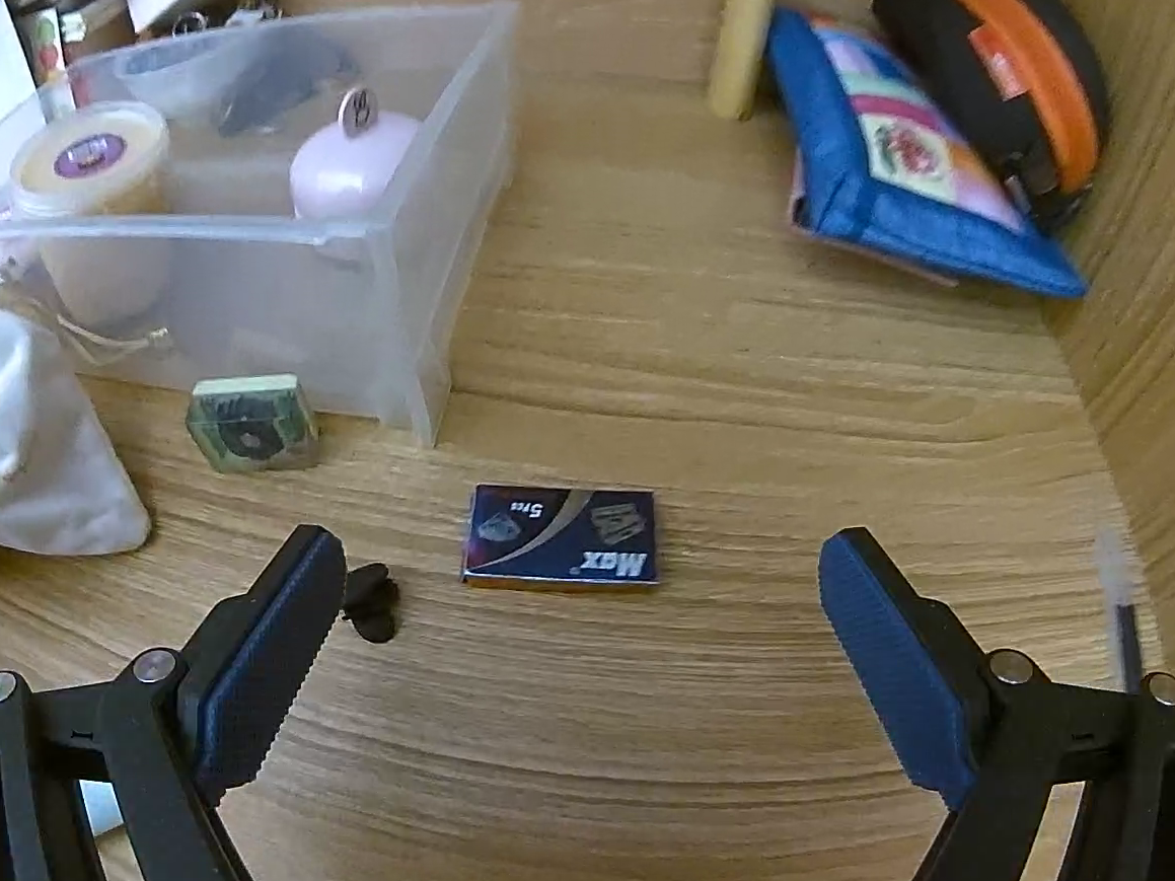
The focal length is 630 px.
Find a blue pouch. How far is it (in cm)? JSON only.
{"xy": [893, 161], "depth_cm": 19.3}
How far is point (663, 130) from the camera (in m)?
0.312
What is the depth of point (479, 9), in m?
0.223
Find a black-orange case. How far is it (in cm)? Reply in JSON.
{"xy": [1006, 68], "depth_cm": 17.4}
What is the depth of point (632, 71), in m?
0.353
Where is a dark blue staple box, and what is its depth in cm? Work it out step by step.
Position in the image: (561, 535)
Edge pixels: (465, 535), (656, 541)
Span in pixels = sqrt((656 - 465)^2 + (541 - 535)^2) = 191 px
Real span ≈ 4.8 cm
Distance from the camera = focal length * real span / span in pixels = 630 * 4.8 / 191 = 15.8 cm
